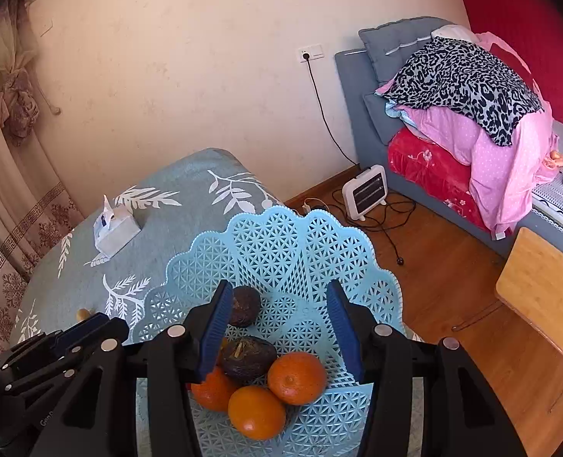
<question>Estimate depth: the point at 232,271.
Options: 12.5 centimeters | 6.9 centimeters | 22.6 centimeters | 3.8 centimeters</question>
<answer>22.6 centimeters</answer>
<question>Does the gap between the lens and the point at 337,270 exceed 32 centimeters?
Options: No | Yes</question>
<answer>No</answer>
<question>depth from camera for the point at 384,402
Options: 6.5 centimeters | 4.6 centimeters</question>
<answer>4.6 centimeters</answer>
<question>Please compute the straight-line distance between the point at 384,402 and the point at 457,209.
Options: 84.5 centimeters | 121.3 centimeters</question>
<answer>121.3 centimeters</answer>
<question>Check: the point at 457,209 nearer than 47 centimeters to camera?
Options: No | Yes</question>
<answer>No</answer>
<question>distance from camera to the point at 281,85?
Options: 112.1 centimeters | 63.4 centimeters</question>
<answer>112.1 centimeters</answer>
